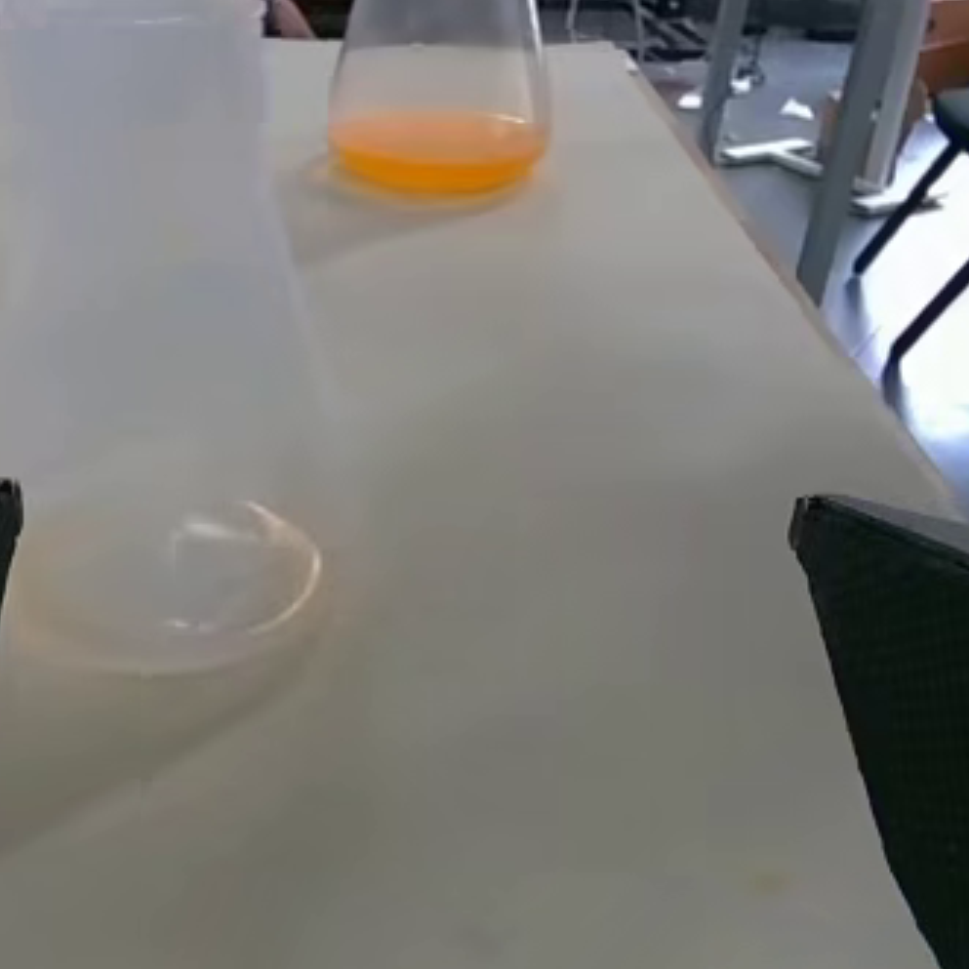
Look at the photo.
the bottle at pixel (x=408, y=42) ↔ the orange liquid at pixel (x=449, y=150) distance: 4.4 cm
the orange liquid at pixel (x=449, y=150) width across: 3.2 cm
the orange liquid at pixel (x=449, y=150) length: 8.4 cm
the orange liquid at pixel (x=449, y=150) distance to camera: 45.2 cm
